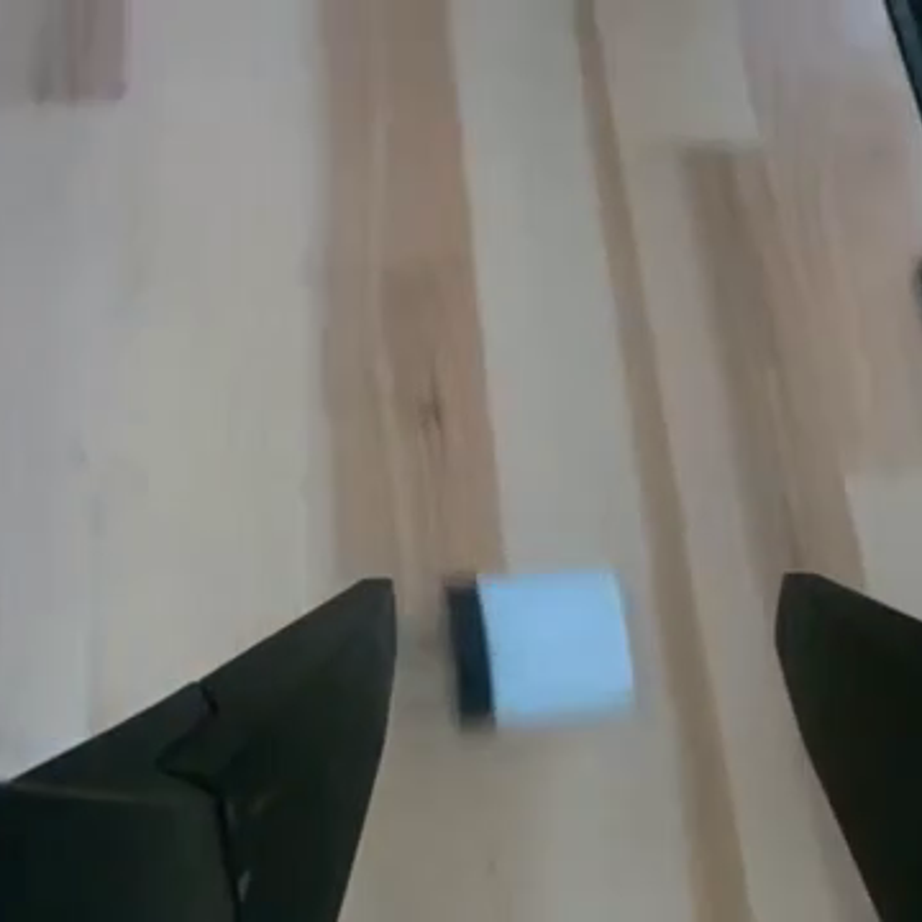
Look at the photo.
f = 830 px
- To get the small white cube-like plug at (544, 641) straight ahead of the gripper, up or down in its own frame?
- down
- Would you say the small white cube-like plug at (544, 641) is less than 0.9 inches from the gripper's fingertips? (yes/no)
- no
